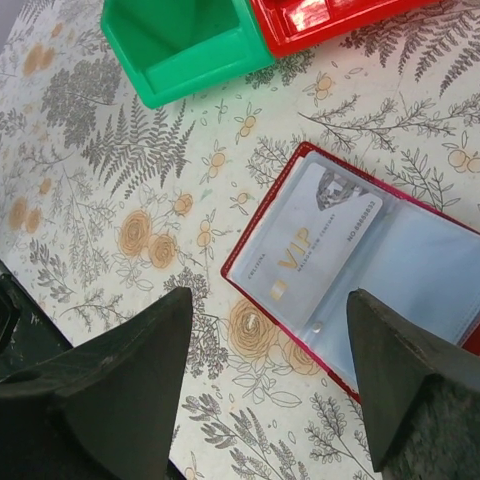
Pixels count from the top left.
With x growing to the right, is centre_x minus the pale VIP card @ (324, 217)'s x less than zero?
yes
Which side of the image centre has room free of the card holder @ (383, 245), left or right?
left
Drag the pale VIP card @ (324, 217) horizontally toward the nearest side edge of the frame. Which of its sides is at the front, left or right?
right
